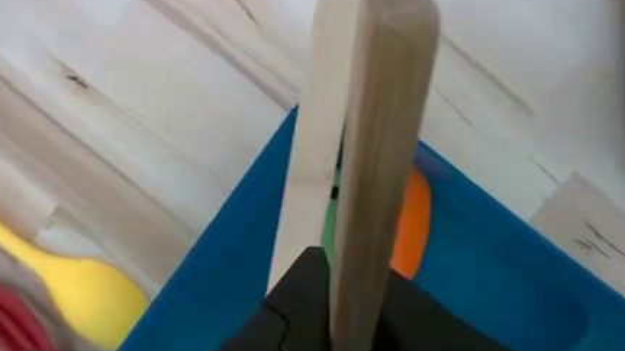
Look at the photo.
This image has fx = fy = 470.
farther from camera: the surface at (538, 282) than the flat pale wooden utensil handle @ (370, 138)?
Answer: Yes.
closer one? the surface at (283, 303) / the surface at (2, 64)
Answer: The surface at (283, 303).
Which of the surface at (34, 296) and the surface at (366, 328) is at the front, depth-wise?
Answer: The surface at (366, 328).
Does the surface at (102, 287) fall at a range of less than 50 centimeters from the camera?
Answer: Yes.
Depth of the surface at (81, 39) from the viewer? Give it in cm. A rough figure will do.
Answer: Approximately 23 centimeters.
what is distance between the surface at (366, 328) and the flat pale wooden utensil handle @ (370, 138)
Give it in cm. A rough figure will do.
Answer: Approximately 3 centimeters.
